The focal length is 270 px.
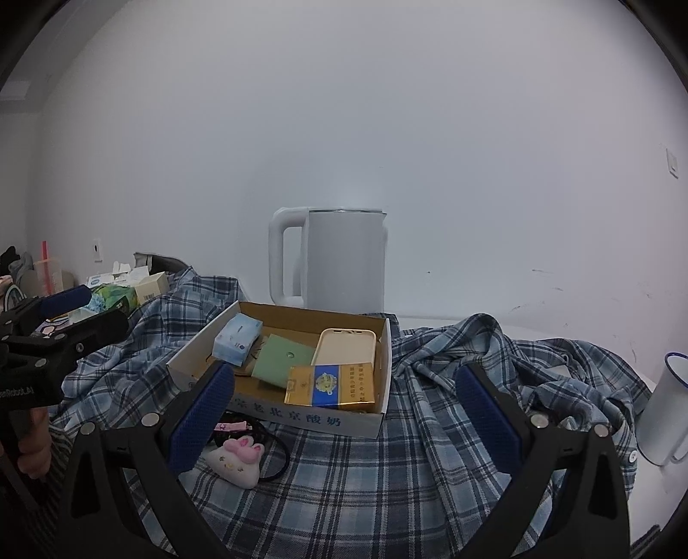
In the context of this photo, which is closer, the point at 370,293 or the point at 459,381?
the point at 459,381

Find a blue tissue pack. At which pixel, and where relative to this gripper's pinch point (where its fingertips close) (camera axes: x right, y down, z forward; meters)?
(238, 339), offset (-0.127, 0.025, 0.166)

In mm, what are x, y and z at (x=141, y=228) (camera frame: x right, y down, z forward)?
(-584, -169, 590)

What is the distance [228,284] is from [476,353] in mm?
432

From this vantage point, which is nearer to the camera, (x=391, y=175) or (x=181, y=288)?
(x=181, y=288)

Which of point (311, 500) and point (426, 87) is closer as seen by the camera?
point (311, 500)

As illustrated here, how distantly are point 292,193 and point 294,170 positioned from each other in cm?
4.8

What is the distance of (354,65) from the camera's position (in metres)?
0.399

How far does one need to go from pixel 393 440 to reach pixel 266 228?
46.5 cm

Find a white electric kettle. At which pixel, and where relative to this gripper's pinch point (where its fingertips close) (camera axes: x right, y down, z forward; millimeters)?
[331, 262], offset (-18, -74, 272)

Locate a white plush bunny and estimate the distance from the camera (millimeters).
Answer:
[234, 460], 161 millimeters

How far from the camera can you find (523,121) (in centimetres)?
36.7

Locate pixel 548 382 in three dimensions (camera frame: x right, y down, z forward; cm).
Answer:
(22.4, 10.4, 21.0)

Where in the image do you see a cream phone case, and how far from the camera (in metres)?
(346, 347), 0.325 metres

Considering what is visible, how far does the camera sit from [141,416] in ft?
0.626

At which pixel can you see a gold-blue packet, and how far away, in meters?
[333, 385], 0.240 meters

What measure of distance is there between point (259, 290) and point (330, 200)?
0.255 m

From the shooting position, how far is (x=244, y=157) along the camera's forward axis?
0.496 metres

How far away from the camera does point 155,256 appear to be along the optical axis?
540 millimetres

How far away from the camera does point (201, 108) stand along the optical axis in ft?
1.540

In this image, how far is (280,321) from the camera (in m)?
0.398

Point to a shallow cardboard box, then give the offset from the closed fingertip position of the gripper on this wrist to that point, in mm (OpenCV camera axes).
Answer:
(301, 415), offset (-39, 80, 90)

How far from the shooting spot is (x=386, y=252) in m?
0.508
